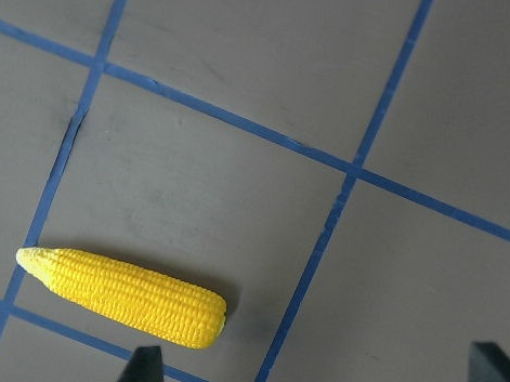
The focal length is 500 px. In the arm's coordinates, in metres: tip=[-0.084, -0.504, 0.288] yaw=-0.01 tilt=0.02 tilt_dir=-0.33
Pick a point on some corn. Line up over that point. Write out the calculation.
Corn: pixel (169, 308)
Spot straight below the gripper: (281, 205)
Error right in the image ≈ -0.093 m
Error up in the image ≈ -0.079 m
Image right, in the arm's axes = (cos(yaw), sin(yaw)) = (cos(-0.01), sin(-0.01)) = (1.000, -0.010)
Image up, in the arm's axes = (-sin(yaw), cos(yaw)) = (0.010, 1.000)
Move = error right × image right + error up × image up = -0.093 × (1.000, -0.010) + (-0.079) × (0.010, 1.000) = (-0.094, -0.078) m
New position = tip + move = (-0.084, -0.504) + (-0.094, -0.078) = (-0.178, -0.582) m
Distance to move = √((-0.094)² + (-0.078)²) = 0.122 m
Lined up before moving (within 0.02 m)? 0.122 ≥ 0.02, so no
